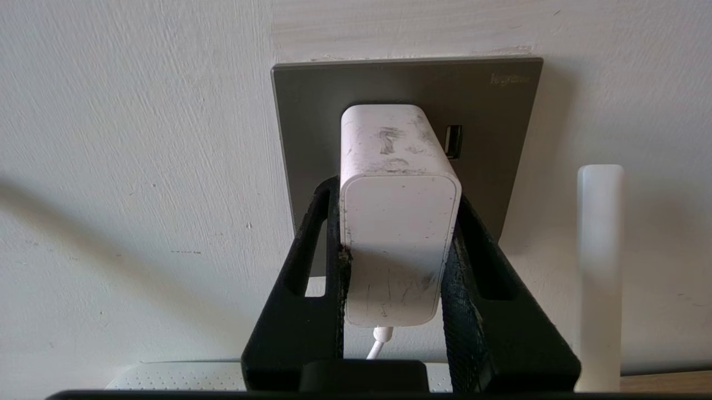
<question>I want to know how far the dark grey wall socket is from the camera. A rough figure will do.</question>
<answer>0.12m</answer>
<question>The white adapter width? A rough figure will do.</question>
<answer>0.03m</answer>
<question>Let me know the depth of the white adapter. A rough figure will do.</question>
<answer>0.09m</answer>
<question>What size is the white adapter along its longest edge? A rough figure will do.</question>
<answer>0.07m</answer>
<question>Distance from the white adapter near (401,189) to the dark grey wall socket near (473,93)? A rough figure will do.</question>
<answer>0.05m</answer>
